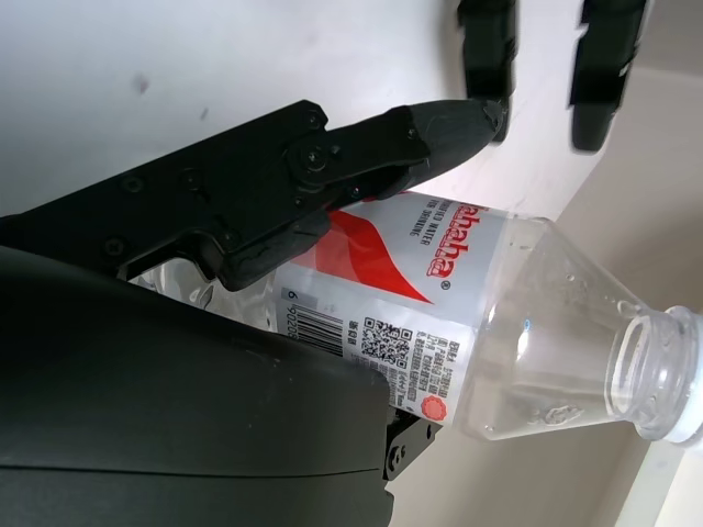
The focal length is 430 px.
**Question:** Find the distance between pixel (130,156) and the camera.
**Answer:** 142 mm

**Question:** Find the distance between pixel (37,193) and the camera.
**Answer:** 128 mm

**Question:** Find the distance between pixel (18,202) and the camera.
**Answer:** 125 mm

**Question:** need distance pixel (37,193) to pixel (18,202)
**Answer:** 6 mm

